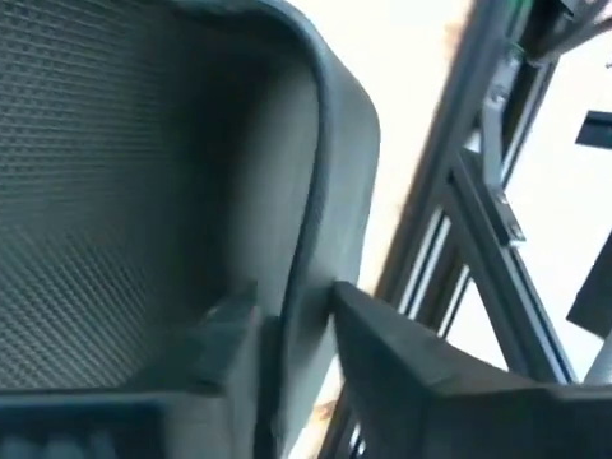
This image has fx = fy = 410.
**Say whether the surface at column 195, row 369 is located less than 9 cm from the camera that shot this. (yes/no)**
yes

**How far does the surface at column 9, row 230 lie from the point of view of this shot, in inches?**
4.1 in

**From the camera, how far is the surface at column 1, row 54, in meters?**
0.094 m

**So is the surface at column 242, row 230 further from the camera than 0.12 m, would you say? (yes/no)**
yes

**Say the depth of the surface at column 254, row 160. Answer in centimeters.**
15.2 cm

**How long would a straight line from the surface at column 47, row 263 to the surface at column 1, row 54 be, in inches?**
2.2 in

